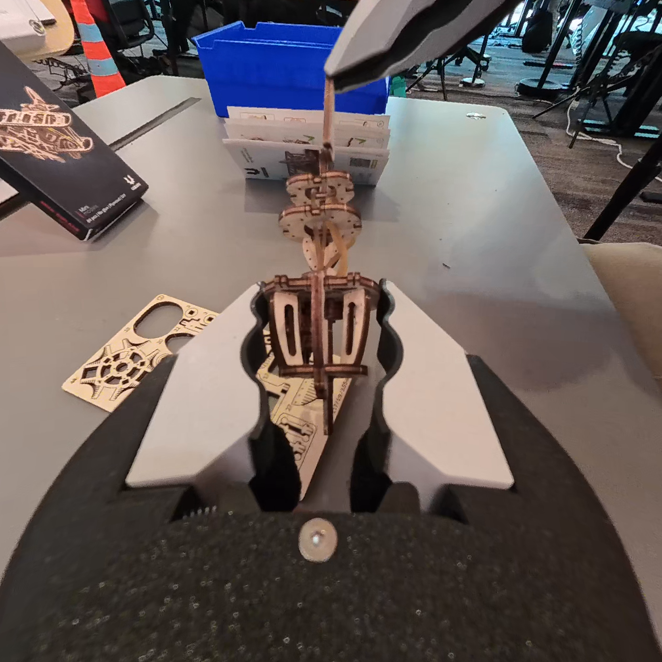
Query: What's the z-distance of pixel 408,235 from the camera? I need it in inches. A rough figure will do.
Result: 13 inches.
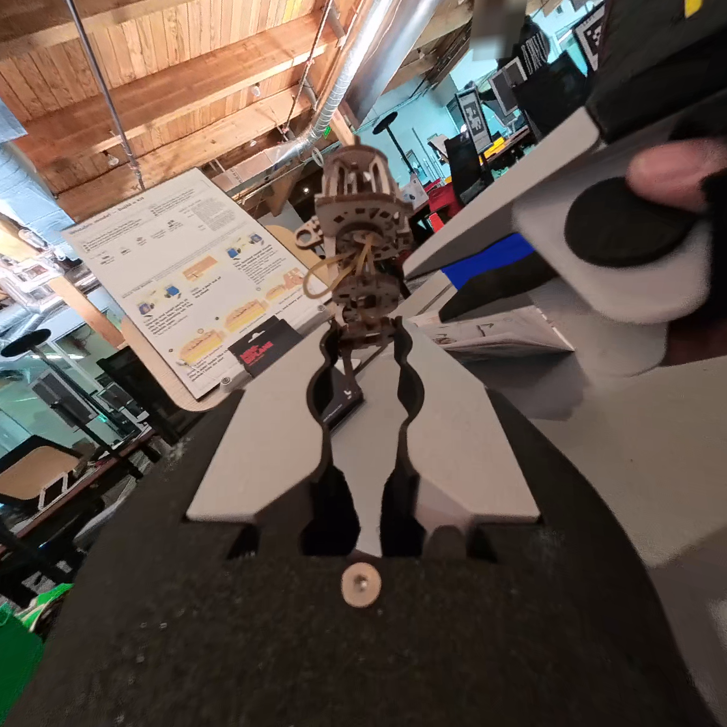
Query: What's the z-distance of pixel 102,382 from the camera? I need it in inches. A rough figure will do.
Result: 198 inches.
